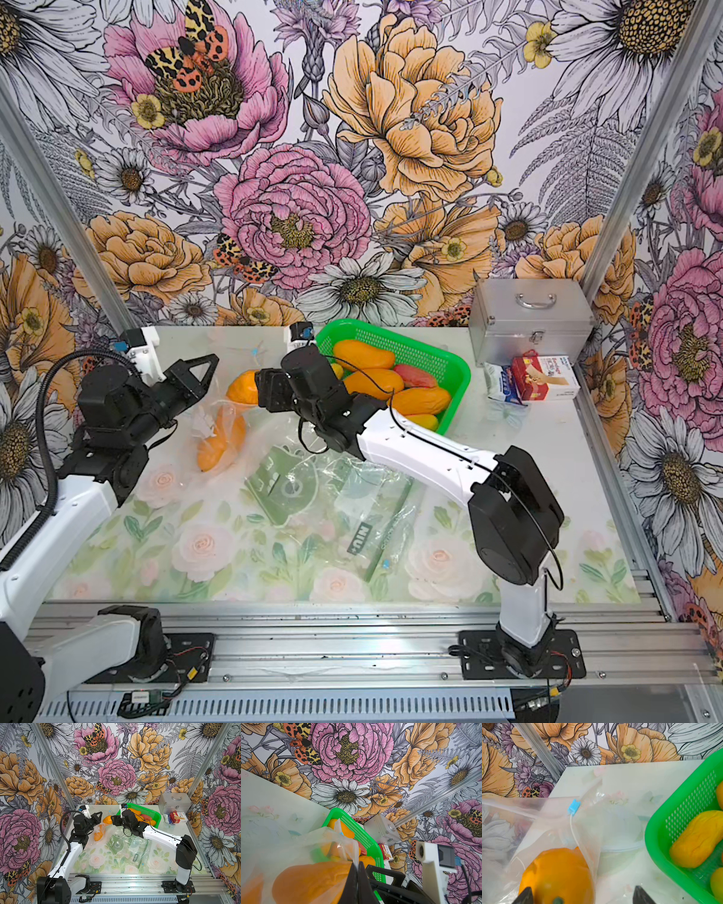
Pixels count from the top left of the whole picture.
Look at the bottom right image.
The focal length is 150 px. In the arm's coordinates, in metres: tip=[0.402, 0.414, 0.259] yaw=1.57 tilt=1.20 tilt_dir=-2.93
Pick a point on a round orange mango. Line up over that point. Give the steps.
Round orange mango: at (558, 889)
Spot straight below the gripper: (587, 894)
Error right in the image ≈ -0.013 m
Error up in the image ≈ 0.001 m
Image right, in the arm's axes = (cos(yaw), sin(yaw)) = (cos(1.57), sin(1.57)) = (0.001, 1.000)
Image up, in the arm's axes = (-sin(yaw), cos(yaw)) = (-1.000, 0.001)
Move = error right * image right + error up * image up = -0.013 * (0.001, 1.000) + 0.001 * (-1.000, 0.001) = (-0.001, -0.013) m
New position = tip + move = (0.402, 0.414) + (-0.001, -0.013) = (0.401, 0.401) m
Length of the move = sqrt((-0.001)^2 + (-0.013)^2) = 0.013 m
Lined up before moving (within 0.02 m)? 0.013 < 0.02, so yes
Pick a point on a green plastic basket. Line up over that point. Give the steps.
Green plastic basket: at (695, 798)
Spot straight below the gripper: (587, 894)
Error right in the image ≈ 0.143 m
Error up in the image ≈ 0.174 m
Image right, in the arm's axes = (cos(yaw), sin(yaw)) = (cos(1.57), sin(1.57)) = (0.001, 1.000)
Image up, in the arm's axes = (-sin(yaw), cos(yaw)) = (-1.000, 0.001)
Move = error right * image right + error up * image up = 0.143 * (0.001, 1.000) + 0.174 * (-1.000, 0.001) = (-0.174, 0.143) m
New position = tip + move = (0.402, 0.414) + (-0.174, 0.143) = (0.228, 0.557) m
Length of the move = sqrt((-0.174)^2 + 0.143^2) = 0.225 m
Lined up before moving (within 0.02 m)? 0.225 >= 0.02, so no
